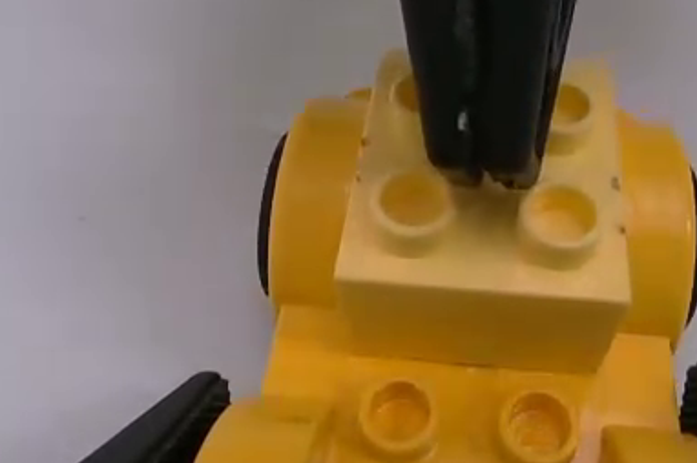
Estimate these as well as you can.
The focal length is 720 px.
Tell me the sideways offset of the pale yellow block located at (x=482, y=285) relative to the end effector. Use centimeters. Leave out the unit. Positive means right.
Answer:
+0.3
